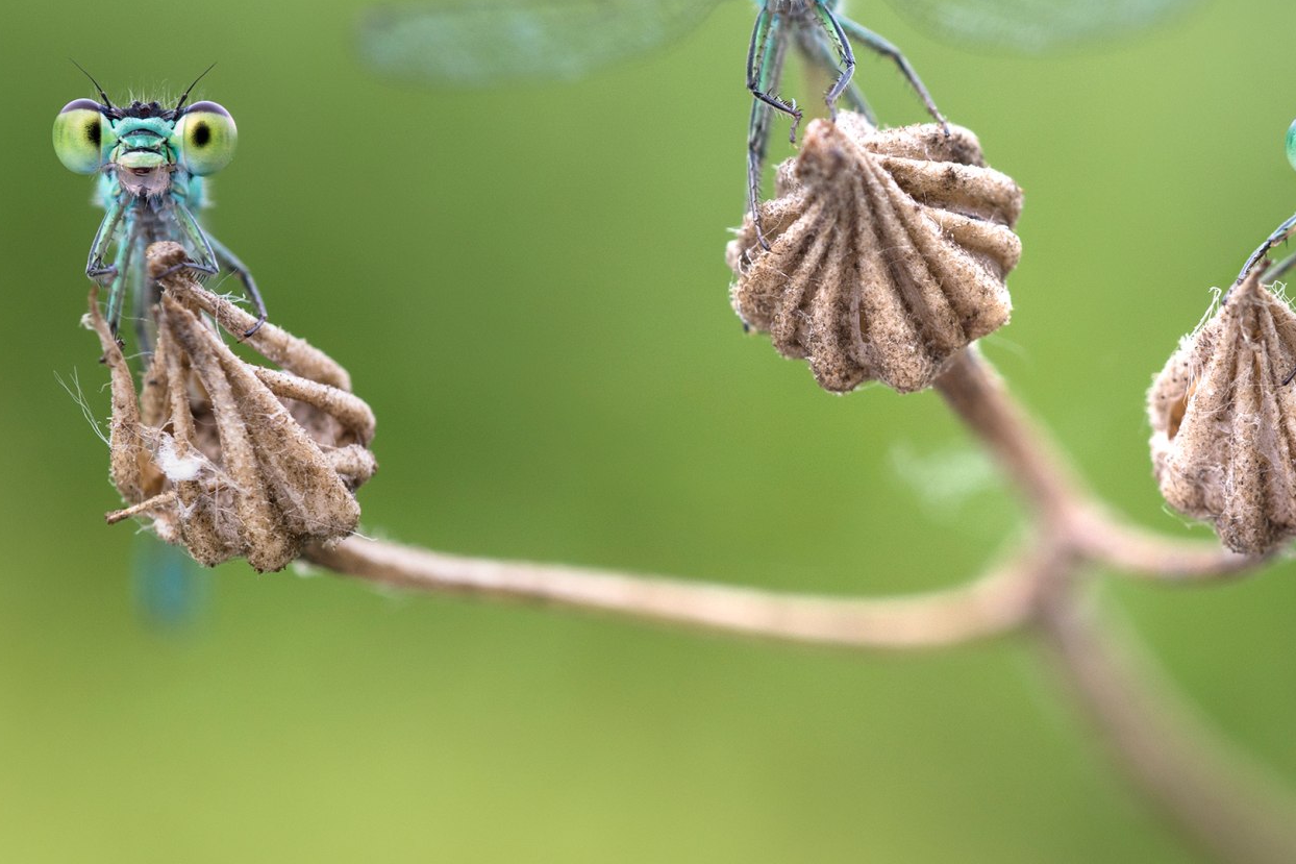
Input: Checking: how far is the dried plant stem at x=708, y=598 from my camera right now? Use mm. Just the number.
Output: 45
